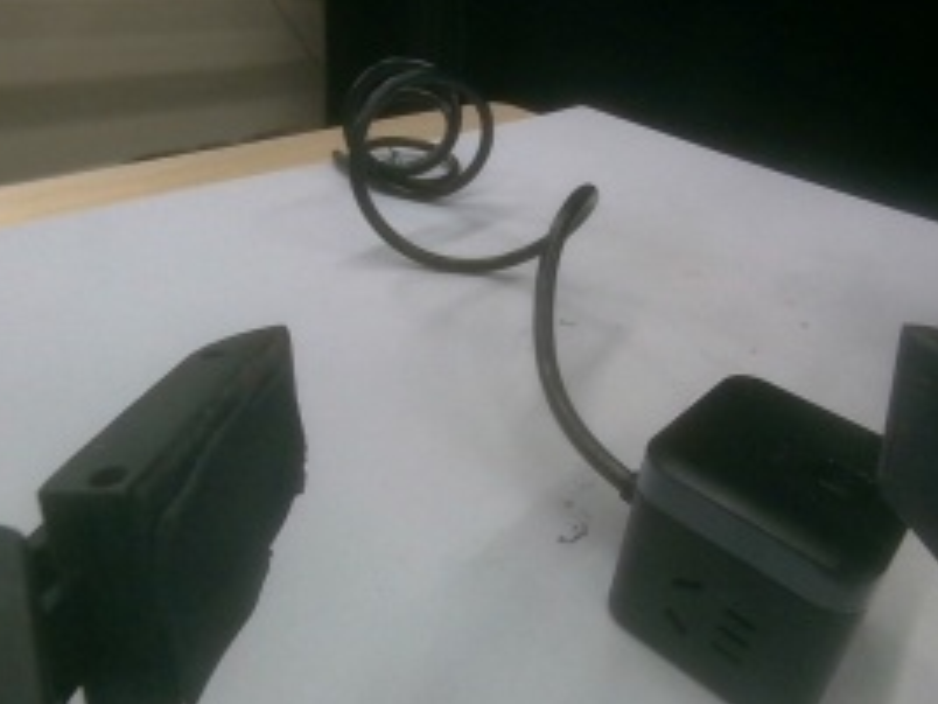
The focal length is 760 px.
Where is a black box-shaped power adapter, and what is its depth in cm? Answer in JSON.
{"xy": [761, 530], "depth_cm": 17.0}
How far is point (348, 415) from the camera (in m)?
0.274
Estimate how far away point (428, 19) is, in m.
1.511
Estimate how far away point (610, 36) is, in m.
1.138
